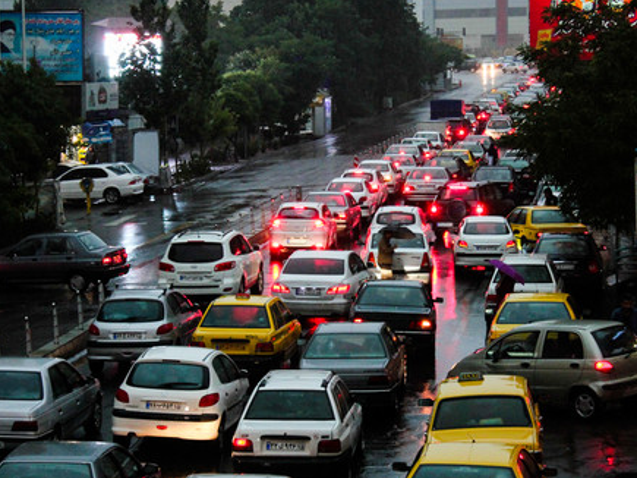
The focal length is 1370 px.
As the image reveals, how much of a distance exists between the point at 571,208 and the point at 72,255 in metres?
12.2

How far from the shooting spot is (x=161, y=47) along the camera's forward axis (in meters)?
65.3

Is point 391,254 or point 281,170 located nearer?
point 391,254

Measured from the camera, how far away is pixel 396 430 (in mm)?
20376

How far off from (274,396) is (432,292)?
16860mm

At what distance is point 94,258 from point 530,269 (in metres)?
11.4

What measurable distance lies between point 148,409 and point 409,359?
27.3 feet

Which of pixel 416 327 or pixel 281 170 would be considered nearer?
pixel 416 327

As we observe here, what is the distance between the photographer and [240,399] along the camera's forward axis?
1972cm

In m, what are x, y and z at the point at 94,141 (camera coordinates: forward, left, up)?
(63.34, 10.33, 4.50)

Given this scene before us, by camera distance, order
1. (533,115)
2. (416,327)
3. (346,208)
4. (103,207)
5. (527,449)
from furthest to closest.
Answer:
(103,207), (346,208), (533,115), (416,327), (527,449)

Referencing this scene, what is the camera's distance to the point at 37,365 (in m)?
18.4

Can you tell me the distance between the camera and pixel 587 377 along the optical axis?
2023cm

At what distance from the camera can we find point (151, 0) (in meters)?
64.0

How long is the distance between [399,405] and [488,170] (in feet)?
94.9

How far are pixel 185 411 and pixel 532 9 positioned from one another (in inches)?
1404

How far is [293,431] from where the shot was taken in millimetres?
16570

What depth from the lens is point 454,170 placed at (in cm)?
5412

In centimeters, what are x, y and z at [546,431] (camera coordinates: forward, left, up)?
(1990, -334, -282)

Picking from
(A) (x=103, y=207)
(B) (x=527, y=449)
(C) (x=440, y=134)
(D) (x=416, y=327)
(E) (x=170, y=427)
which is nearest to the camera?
(B) (x=527, y=449)

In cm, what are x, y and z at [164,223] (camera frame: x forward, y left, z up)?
(4781, 536, 54)

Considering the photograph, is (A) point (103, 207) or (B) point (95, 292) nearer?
(B) point (95, 292)

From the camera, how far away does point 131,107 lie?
70.0m
